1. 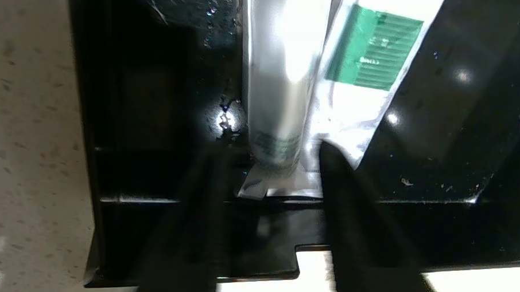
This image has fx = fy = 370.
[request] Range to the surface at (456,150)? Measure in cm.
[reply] Roughly 19.1 centimetres.
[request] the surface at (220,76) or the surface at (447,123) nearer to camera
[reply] It's the surface at (220,76).
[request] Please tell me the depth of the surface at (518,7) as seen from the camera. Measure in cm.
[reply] Depth: 15.7 centimetres.
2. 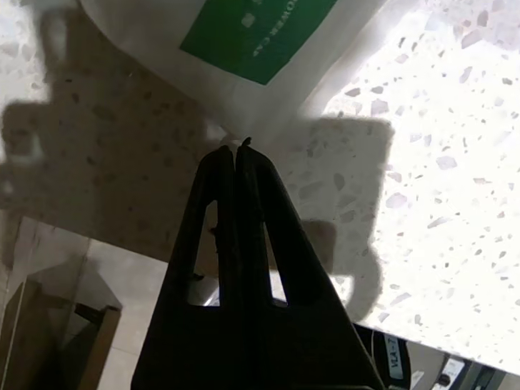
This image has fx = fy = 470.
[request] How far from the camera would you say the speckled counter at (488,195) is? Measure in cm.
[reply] The speckled counter at (488,195) sits about 15.0 centimetres away.
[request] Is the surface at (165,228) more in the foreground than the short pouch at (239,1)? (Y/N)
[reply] N
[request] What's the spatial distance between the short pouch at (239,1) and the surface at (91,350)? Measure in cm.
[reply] About 121.2 centimetres apart.
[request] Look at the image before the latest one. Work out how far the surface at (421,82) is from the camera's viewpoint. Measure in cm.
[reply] The surface at (421,82) sits about 16.6 centimetres away.
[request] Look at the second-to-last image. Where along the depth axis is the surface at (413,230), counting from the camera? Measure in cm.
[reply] It's about 18.7 centimetres away.
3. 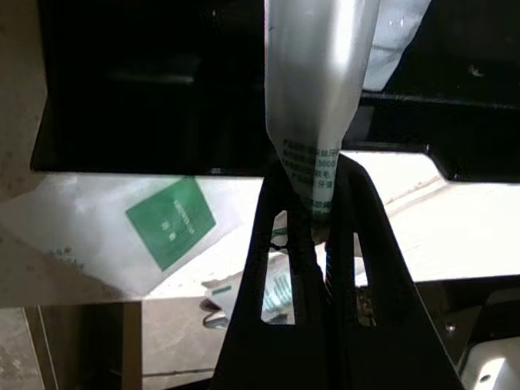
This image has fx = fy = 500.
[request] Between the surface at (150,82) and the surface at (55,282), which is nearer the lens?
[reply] The surface at (150,82) is nearer the lens.
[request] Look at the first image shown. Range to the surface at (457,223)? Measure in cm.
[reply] Looks like 19.8 centimetres.
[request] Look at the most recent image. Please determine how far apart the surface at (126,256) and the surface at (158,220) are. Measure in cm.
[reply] Straight line: 1.8 centimetres.
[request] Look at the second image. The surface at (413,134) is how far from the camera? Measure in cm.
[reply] The depth is 14.0 centimetres.
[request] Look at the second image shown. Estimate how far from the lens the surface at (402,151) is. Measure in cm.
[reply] Approximately 14.2 centimetres.
